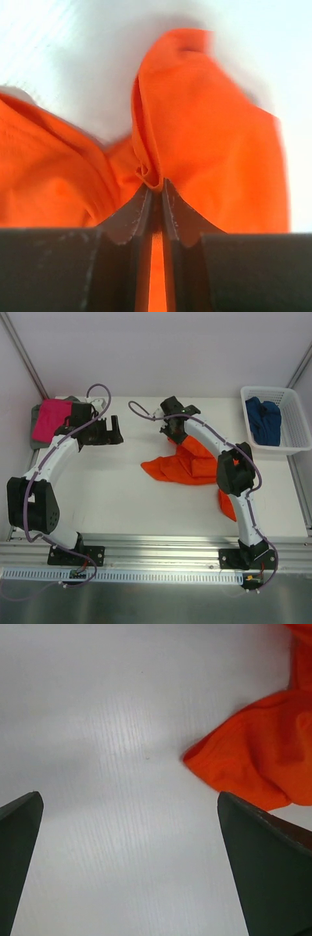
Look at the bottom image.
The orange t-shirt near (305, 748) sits 9.7 in from the gripper's fingertips.
